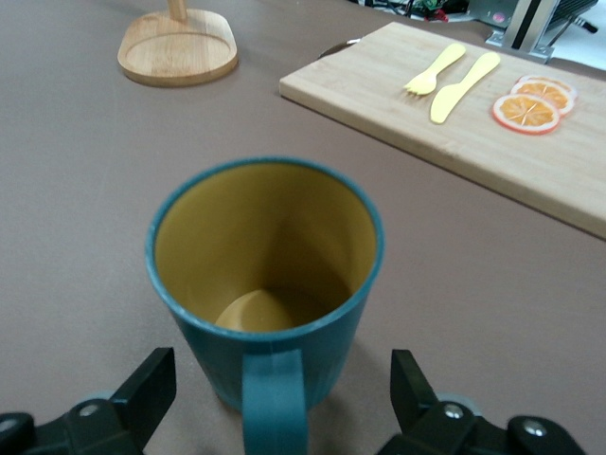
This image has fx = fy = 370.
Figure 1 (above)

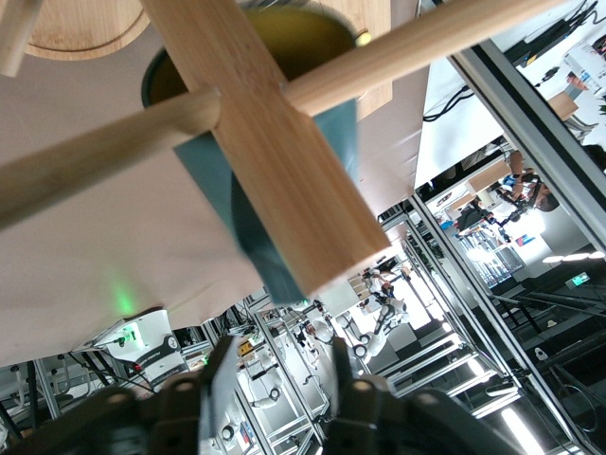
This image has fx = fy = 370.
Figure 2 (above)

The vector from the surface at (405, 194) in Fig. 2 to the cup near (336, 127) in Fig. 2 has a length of 159 cm.
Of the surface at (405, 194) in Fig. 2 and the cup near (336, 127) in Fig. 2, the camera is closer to the cup near (336, 127) in Fig. 2.
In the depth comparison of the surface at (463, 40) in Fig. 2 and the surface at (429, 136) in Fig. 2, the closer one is the surface at (463, 40) in Fig. 2.
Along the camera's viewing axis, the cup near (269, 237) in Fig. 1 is 19 cm out.
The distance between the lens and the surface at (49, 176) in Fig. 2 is 7 cm.
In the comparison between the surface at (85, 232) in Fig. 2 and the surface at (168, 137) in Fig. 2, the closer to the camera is the surface at (168, 137) in Fig. 2.
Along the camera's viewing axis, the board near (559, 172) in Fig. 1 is 29 cm out.
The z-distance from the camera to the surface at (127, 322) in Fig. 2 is 107 cm.
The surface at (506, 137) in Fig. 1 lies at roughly 32 cm from the camera.
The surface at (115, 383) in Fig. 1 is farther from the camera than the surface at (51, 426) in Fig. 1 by 8 cm.
